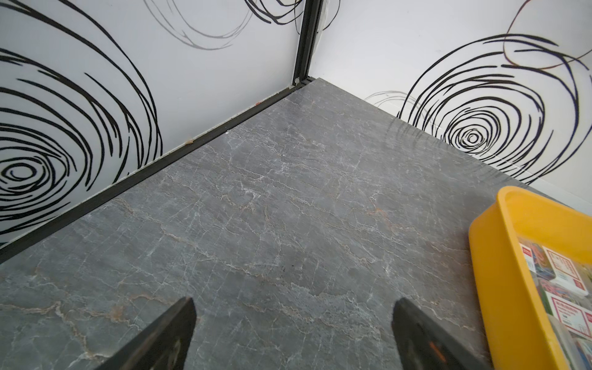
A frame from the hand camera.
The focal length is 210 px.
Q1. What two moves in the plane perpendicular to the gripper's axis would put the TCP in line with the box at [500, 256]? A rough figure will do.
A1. Move 22 cm to the right and 7 cm down.

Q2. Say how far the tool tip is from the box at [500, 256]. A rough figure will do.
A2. Something like 25 cm.

